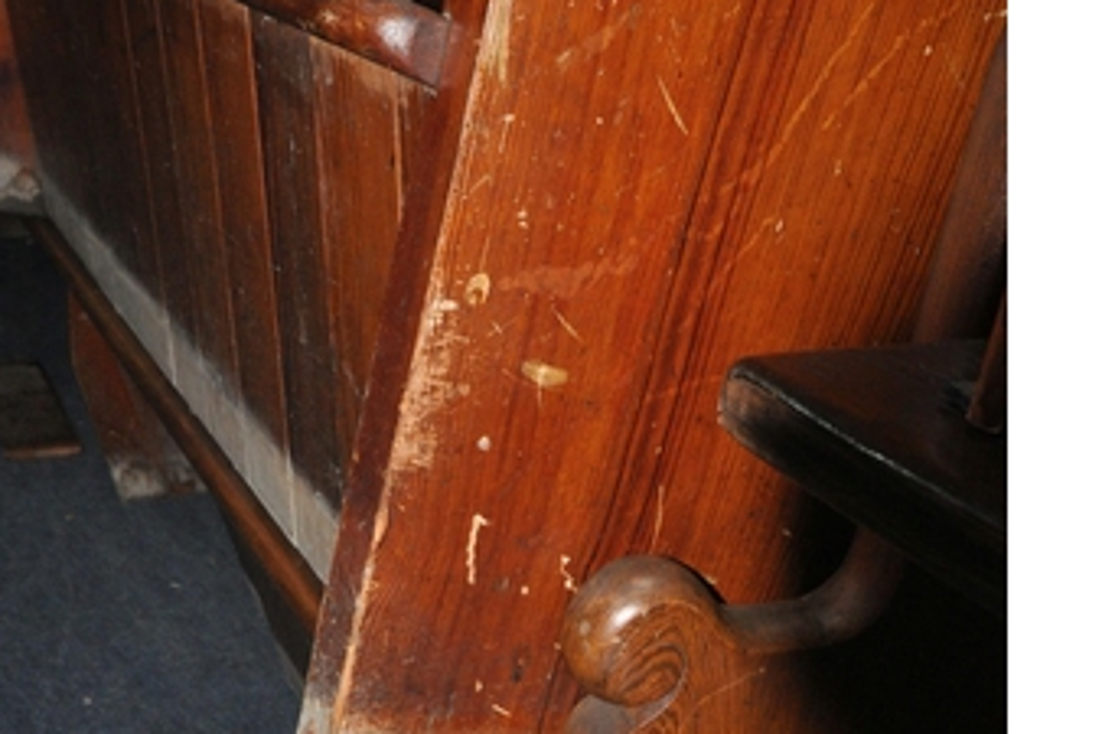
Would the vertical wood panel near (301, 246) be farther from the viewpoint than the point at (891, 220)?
Yes
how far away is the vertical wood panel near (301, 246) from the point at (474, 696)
Somewhere around 0.42 m.
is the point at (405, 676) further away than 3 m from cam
No
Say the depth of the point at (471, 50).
Roughly 1.57 m.
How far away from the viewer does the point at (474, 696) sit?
1.82 m.
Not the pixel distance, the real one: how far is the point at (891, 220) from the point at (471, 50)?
Around 0.34 m.
